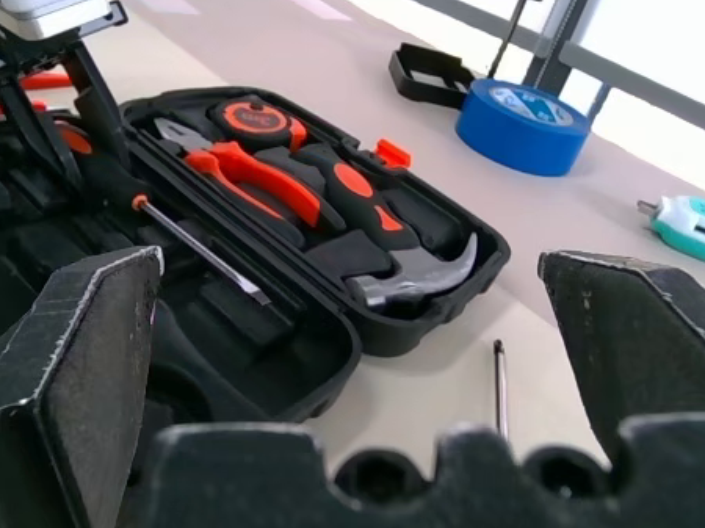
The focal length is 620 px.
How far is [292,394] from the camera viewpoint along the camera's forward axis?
0.253 meters

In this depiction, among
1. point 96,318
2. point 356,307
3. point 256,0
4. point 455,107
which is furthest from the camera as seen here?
point 256,0

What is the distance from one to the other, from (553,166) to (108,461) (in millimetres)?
550

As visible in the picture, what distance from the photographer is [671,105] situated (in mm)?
838

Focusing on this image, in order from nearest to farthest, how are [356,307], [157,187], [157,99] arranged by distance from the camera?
[356,307] → [157,187] → [157,99]

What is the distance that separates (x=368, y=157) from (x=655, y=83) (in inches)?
23.65

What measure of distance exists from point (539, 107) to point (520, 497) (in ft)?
1.977

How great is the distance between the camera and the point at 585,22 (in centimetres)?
88.4

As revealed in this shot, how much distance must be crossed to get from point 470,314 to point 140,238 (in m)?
0.186

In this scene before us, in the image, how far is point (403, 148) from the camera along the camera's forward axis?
0.533 metres

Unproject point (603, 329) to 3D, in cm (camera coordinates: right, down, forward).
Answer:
(3.4, 0.9, 8.7)

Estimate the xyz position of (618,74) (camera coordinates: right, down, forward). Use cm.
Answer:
(36.6, -26.3, 86.8)

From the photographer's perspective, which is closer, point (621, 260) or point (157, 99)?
point (621, 260)

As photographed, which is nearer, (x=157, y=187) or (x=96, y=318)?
(x=96, y=318)

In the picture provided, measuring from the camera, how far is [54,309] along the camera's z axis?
68 mm

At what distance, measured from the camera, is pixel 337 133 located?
43.5cm

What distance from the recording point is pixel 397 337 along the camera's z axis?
29.0 centimetres

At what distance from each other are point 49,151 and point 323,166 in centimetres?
16.2

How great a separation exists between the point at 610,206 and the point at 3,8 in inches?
18.81

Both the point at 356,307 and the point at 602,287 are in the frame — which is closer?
the point at 602,287

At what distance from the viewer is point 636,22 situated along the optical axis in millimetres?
841

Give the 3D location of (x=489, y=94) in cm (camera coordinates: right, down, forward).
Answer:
(12.8, -15.9, 58.4)

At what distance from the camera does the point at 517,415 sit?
0.299m
